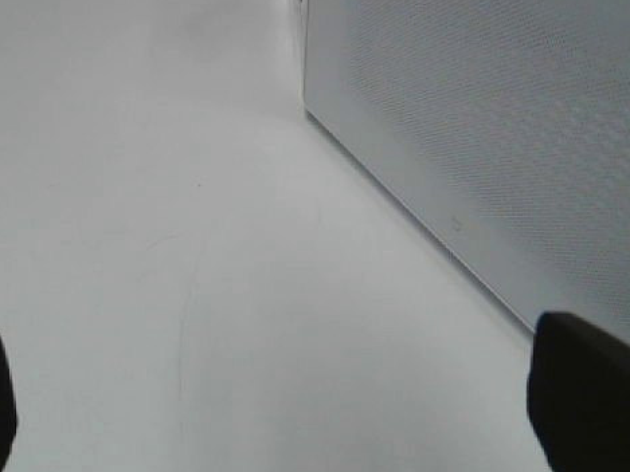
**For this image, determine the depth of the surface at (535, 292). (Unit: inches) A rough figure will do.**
16 inches

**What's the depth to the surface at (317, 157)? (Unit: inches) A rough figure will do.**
21 inches

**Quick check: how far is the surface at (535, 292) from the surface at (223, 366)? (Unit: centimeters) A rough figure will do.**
19 centimeters

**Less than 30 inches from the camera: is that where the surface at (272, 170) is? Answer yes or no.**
yes

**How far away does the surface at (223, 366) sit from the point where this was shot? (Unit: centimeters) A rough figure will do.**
40 centimeters

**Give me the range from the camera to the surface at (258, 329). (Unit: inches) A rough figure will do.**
17 inches

